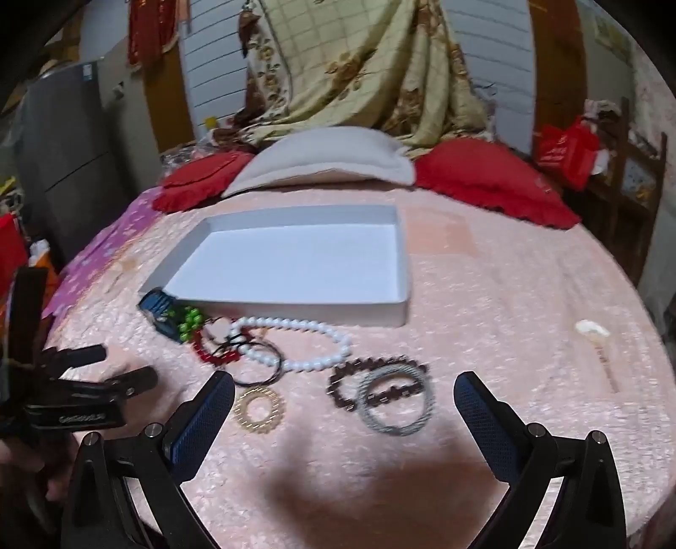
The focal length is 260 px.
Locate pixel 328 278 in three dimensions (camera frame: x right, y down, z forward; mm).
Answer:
(-11, -16, 234)

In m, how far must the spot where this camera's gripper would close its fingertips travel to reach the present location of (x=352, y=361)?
0.047

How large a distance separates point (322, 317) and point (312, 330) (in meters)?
0.012

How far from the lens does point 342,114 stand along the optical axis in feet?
1.481

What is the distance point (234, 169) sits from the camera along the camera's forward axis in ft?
1.335

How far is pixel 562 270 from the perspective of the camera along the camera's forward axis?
21.7cm

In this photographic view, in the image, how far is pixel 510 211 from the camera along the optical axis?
30.3 cm

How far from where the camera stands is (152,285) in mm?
233

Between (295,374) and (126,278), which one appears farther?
(126,278)

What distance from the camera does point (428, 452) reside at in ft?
0.420

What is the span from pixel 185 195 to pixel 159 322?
304 millimetres

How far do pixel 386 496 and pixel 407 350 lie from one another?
0.330 feet

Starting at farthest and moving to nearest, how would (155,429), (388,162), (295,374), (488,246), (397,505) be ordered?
(388,162) → (488,246) → (295,374) → (397,505) → (155,429)

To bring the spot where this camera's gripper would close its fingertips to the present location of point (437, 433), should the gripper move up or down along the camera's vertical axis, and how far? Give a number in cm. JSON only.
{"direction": "down", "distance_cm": 4.8}

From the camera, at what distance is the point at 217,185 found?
0.386 meters

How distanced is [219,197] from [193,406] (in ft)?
1.371

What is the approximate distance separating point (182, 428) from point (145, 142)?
1233 mm

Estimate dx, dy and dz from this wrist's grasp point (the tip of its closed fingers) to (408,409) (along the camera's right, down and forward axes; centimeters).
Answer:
(4.2, 3.5, 2.0)

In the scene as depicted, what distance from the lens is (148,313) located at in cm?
18.2

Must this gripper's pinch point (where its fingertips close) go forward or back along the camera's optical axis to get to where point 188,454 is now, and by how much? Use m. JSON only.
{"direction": "back", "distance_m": 0.070}

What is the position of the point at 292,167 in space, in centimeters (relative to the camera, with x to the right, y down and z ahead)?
(-7.7, -20.6, 37.7)

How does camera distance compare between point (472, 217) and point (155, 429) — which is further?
point (472, 217)

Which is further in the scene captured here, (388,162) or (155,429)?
(388,162)

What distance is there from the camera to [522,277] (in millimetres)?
216

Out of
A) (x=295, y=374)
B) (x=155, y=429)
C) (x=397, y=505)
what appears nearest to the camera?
(x=155, y=429)

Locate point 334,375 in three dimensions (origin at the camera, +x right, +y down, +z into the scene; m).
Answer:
(-0.003, 0.053, 0.169)

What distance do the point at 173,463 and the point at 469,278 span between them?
0.246 metres
